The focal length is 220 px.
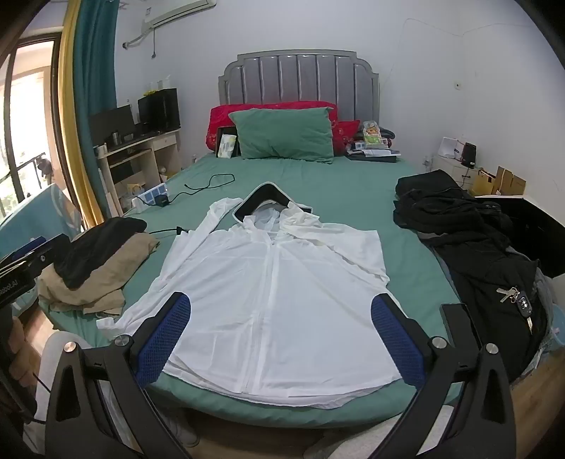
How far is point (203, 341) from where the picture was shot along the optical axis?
12.68 inches

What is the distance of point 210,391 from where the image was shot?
0.256 m

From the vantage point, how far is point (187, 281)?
43.8 centimetres

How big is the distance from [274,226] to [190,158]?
1895mm

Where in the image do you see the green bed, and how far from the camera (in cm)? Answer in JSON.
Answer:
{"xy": [335, 184], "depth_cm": 92.7}

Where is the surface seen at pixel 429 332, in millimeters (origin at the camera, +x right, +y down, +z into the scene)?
(281, 188, 313)

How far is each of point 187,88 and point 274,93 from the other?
89.4 centimetres

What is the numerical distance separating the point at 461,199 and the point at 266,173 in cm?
90.1

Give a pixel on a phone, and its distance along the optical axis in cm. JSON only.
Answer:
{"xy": [459, 321], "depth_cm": 30.6}

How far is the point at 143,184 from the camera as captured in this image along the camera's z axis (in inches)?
69.39

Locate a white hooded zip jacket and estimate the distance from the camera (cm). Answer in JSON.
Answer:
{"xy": [268, 296], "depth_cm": 42.2}

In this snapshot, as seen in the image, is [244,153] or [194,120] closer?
[244,153]

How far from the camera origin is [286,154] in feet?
4.242

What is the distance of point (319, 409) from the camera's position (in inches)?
9.13

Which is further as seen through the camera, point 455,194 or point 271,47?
point 271,47

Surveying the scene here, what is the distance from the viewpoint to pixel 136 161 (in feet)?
5.496

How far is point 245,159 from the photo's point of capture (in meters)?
1.380

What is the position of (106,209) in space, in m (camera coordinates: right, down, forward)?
(-1.364, -0.193, 1.277)

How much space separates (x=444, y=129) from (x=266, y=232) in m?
2.282

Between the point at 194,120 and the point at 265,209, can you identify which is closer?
the point at 265,209
